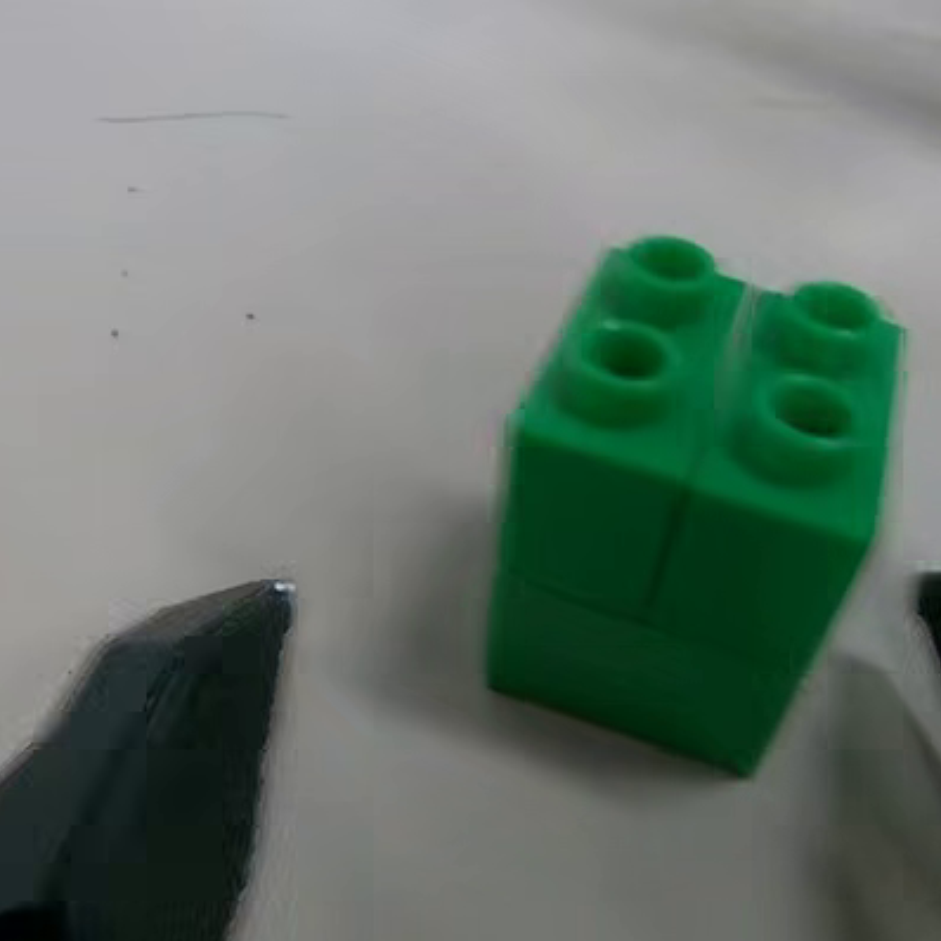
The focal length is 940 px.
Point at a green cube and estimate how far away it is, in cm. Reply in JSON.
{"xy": [703, 502], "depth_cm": 8.2}
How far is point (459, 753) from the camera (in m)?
0.106
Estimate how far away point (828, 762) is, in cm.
10.8
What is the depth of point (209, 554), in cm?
12.3
